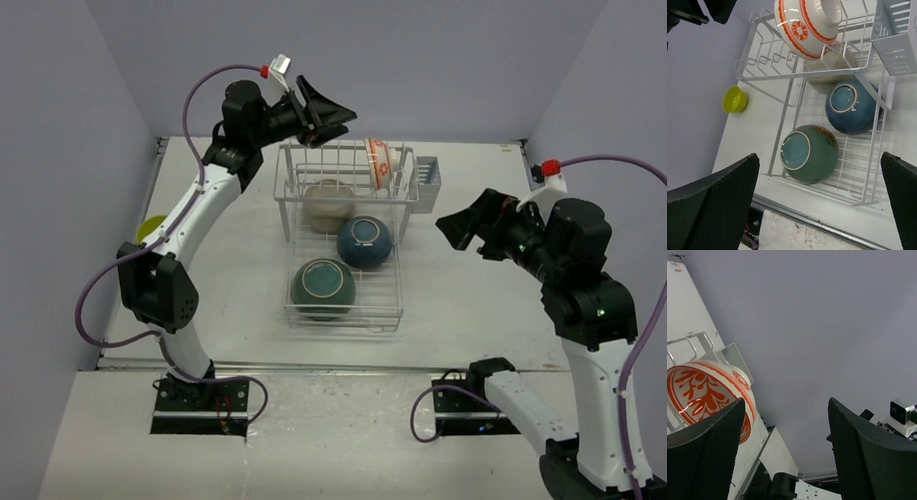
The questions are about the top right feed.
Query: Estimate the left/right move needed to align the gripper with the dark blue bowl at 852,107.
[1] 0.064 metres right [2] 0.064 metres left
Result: [1]
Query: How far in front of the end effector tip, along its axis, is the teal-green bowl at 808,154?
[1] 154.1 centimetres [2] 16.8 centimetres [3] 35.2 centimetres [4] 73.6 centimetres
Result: [2]
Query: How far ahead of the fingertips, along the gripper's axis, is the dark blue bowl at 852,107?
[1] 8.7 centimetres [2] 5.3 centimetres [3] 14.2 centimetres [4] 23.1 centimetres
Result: [4]
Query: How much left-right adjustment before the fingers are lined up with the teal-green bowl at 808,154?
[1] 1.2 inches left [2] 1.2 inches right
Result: [1]
